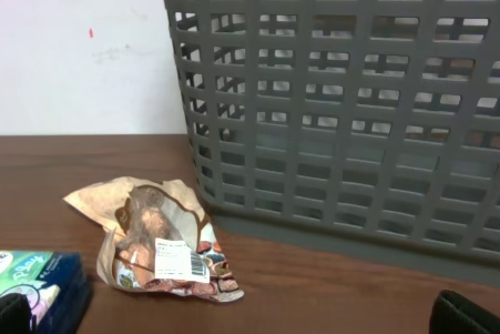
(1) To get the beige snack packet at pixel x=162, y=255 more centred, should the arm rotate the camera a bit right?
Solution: no
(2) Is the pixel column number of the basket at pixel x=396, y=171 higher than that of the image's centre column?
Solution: yes
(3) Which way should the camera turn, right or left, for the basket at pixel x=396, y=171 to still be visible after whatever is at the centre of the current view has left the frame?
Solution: right
